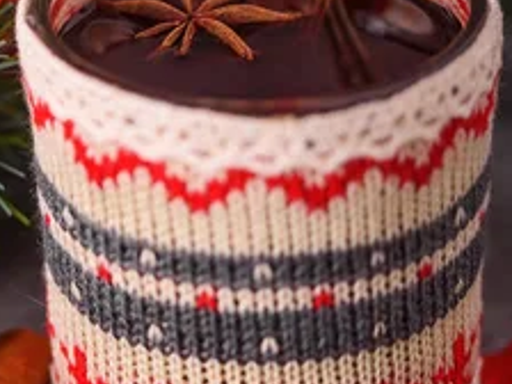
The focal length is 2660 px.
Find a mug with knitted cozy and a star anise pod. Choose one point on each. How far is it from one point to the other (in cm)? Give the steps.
Mug with knitted cozy: pixel (261, 229), depth ≈ 43.8 cm
Star anise pod: pixel (197, 19), depth ≈ 46.9 cm
Difference across the image ≈ 3.6 cm
Depth difference = 46.9 − 43.8 = 3.1 cm
Distance = √(difference across the image² + depth difference²) = √(3.6² + 3.1²) = 4.8 cm
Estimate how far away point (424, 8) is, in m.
0.475
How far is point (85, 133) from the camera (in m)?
0.441
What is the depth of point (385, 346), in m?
0.453
